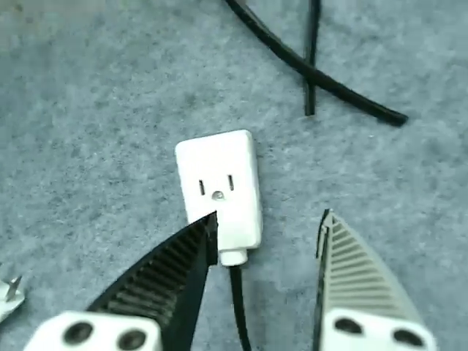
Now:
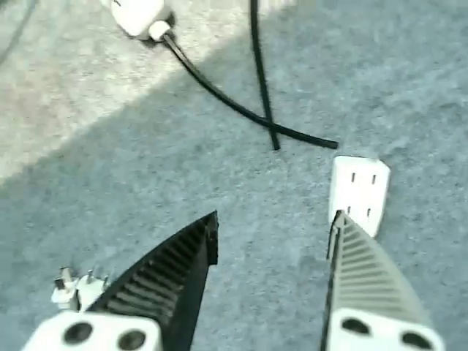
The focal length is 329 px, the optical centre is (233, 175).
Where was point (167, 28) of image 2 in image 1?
out of view
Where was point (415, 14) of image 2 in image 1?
out of view
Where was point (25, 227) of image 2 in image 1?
out of view
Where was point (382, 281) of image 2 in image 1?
on the gripper
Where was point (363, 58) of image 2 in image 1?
out of view
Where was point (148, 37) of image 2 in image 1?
out of view
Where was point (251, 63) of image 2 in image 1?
out of view
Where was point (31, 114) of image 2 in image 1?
out of view
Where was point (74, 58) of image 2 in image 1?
out of view
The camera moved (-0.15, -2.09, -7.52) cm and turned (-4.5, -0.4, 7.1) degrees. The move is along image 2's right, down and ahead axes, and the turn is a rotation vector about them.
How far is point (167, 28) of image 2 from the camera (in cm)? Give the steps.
In image 1: out of view, so can't triangulate
Depth by eye ~ 20.0 cm
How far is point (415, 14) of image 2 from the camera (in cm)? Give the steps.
In image 1: out of view, so can't triangulate
Depth by eye ~ 18.6 cm
